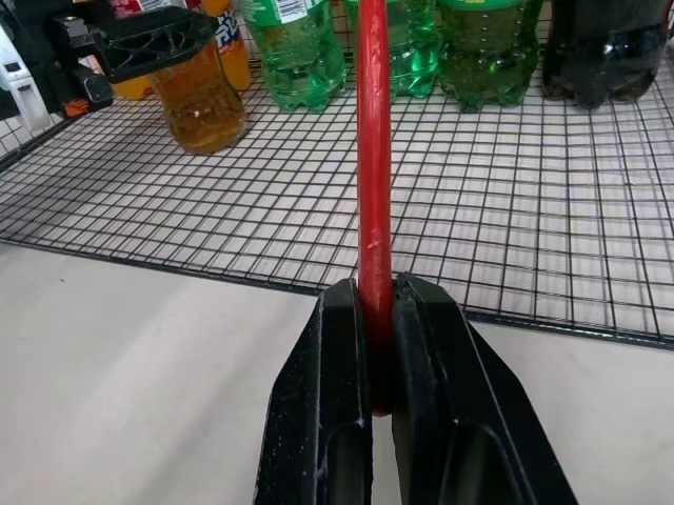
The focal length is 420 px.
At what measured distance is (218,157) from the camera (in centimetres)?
29.6

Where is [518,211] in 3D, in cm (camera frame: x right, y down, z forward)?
(9.0, -1.9, 19.9)

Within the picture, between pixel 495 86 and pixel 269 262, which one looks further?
pixel 495 86

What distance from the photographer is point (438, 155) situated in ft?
0.81

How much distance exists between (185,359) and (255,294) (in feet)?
0.13

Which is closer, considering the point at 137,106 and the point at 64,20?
the point at 64,20

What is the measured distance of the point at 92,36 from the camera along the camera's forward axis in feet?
0.63

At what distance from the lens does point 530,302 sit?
0.16 m

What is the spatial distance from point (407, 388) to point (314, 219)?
6.58 inches

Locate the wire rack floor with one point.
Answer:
(590, 210)

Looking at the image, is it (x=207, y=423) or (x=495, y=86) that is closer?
(x=207, y=423)

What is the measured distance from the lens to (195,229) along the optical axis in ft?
0.78

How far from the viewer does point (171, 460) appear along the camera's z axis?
0.14 m

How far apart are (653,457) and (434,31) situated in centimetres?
25.2

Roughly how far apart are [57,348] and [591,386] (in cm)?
22.1

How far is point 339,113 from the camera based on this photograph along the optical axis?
30.8 cm

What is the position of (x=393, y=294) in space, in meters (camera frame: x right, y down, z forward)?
(0.012, 0.008, 0.084)

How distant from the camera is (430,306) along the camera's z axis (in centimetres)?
7.6

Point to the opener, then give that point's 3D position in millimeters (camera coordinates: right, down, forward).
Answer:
(371, 158), at (8, -18, 82)
